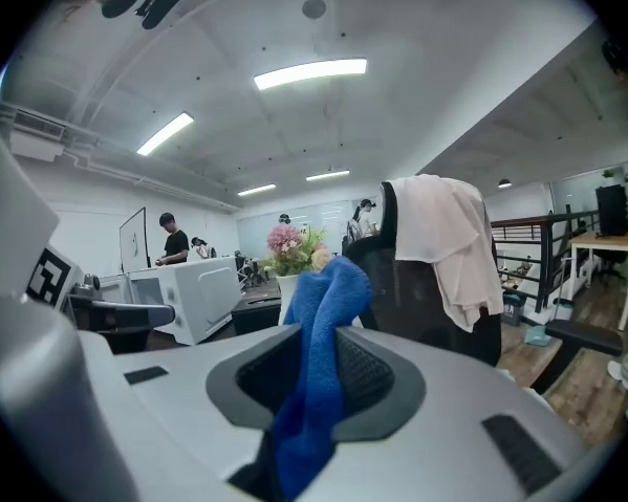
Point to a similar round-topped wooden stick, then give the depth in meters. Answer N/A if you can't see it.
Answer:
N/A
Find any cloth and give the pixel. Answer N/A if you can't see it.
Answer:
(327,293)
